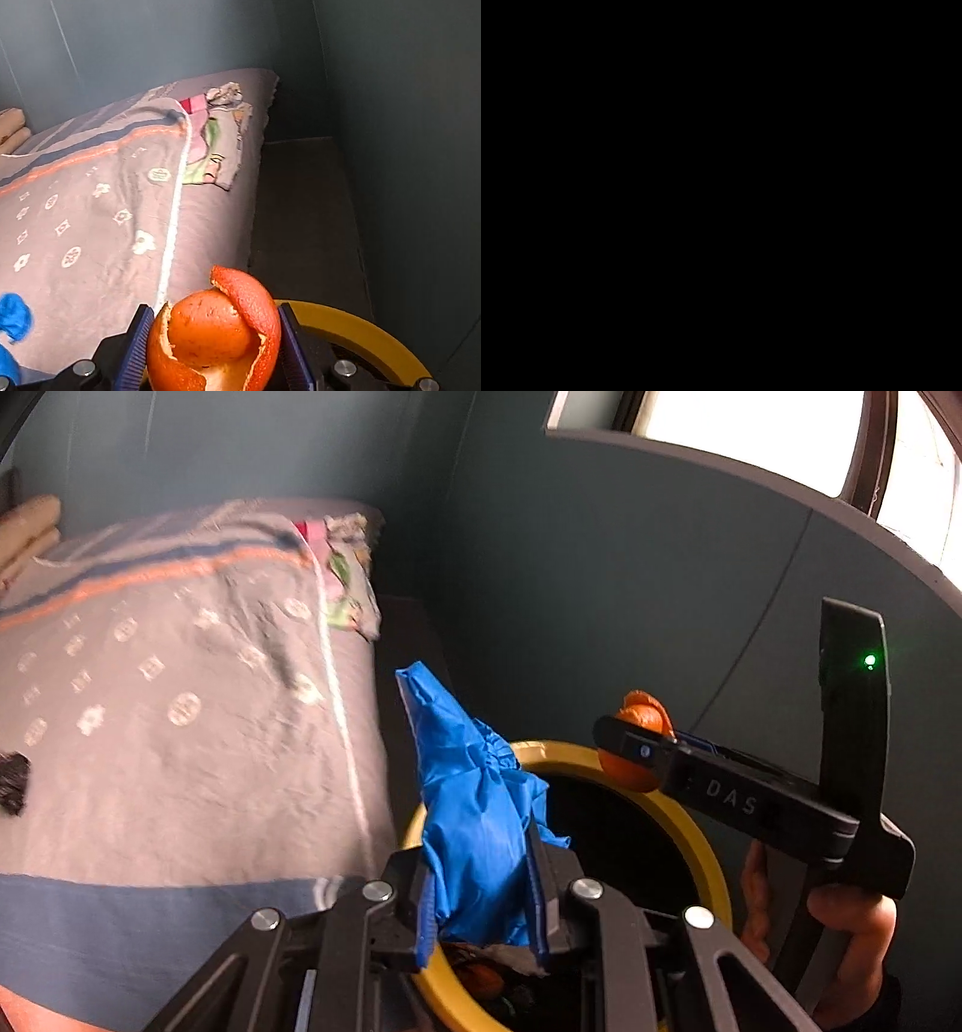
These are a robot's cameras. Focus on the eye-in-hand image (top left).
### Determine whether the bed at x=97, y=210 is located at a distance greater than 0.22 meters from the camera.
Yes

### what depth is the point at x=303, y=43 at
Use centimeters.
139.2 centimeters from the camera.

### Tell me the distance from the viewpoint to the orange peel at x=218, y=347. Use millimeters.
About 90 millimeters from the camera.

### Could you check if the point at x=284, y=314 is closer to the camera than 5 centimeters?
No

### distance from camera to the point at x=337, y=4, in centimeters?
Estimated at 76.8 centimeters.

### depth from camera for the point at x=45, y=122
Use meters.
That's 1.839 meters.

